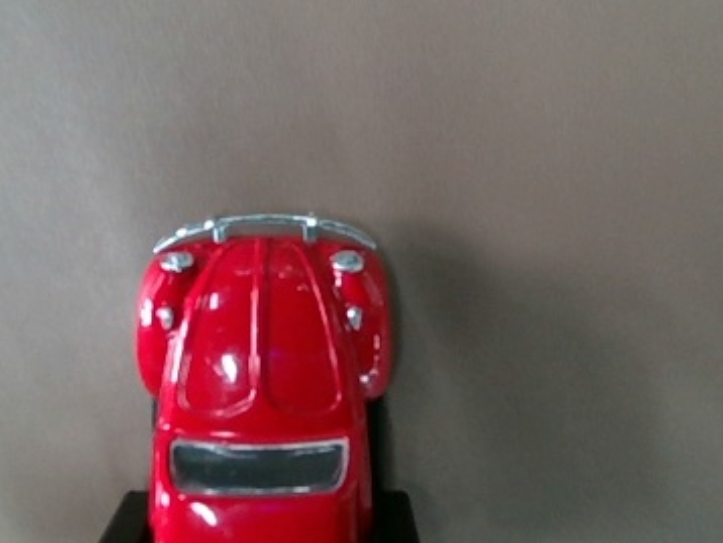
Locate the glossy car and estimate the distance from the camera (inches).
column 265, row 410, 5 inches

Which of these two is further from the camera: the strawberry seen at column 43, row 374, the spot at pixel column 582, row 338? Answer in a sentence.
I can't find the strawberry in this picture.

